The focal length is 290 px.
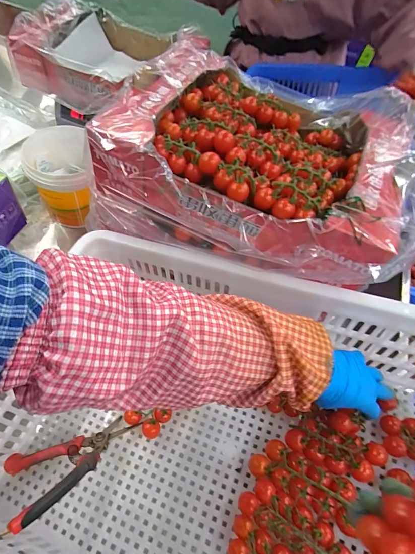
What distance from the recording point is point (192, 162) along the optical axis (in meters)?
0.403

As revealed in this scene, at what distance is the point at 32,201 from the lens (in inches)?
25.21

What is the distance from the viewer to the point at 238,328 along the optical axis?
26.9 centimetres

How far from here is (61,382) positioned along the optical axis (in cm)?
16.6

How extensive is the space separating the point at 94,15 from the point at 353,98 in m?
0.749

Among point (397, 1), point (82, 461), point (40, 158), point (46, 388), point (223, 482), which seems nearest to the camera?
point (46, 388)

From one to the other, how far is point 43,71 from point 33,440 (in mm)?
799

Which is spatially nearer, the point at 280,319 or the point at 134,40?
the point at 280,319

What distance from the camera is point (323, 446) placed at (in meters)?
0.385

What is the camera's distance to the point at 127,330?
0.208 m

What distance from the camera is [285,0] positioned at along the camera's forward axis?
2.724 feet

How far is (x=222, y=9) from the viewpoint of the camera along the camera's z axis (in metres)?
1.052

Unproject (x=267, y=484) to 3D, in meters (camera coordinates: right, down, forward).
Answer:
(0.073, 0.262, 0.361)

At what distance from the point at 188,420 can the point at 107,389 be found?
282 millimetres

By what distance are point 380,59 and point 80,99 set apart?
2.367 ft

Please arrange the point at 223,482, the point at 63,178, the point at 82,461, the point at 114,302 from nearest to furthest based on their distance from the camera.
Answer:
the point at 114,302 < the point at 82,461 < the point at 223,482 < the point at 63,178

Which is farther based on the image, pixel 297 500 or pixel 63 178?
pixel 63 178

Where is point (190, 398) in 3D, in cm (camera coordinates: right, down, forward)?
(-1.6, 10.9, 25.4)

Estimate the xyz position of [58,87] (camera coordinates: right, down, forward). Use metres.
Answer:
(-0.360, -0.447, 0.704)

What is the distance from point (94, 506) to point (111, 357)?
1.036ft

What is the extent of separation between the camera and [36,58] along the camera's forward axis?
68.5 cm

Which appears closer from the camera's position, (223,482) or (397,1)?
(223,482)

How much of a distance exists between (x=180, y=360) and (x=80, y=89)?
0.724 metres
